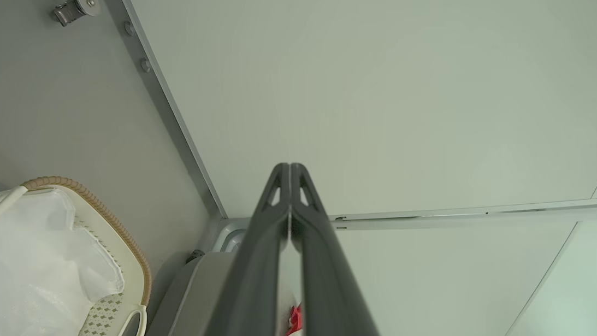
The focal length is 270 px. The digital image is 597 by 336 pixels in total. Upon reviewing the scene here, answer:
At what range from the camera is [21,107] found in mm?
413

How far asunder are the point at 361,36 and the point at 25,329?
31.44 inches

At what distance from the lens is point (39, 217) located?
32.8cm

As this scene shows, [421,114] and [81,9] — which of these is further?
[421,114]

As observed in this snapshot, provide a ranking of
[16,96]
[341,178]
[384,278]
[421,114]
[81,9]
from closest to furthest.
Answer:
[16,96]
[81,9]
[421,114]
[341,178]
[384,278]

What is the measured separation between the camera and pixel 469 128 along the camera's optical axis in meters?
0.683

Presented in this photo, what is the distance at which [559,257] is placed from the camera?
79.3 cm

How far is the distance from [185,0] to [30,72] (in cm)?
33.6

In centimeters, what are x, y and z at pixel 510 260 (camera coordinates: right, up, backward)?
(68.0, -29.8, -84.7)

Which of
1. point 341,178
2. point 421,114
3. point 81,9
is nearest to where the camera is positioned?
point 81,9

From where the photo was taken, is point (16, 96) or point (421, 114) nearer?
point (16, 96)

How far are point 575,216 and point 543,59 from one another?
1.475ft

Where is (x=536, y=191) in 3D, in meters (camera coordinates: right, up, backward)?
(0.660, -0.065, -0.741)

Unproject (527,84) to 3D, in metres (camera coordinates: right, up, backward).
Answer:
(0.509, 0.186, -0.599)

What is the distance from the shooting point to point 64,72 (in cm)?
50.0

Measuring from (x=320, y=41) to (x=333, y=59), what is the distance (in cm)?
5.2

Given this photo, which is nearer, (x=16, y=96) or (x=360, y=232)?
(x=16, y=96)

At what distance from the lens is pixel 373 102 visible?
678mm

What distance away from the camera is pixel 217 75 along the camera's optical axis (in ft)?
2.146

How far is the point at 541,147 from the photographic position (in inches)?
26.20

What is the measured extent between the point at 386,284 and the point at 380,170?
495mm

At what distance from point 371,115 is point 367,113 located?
10mm

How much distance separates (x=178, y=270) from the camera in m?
0.776
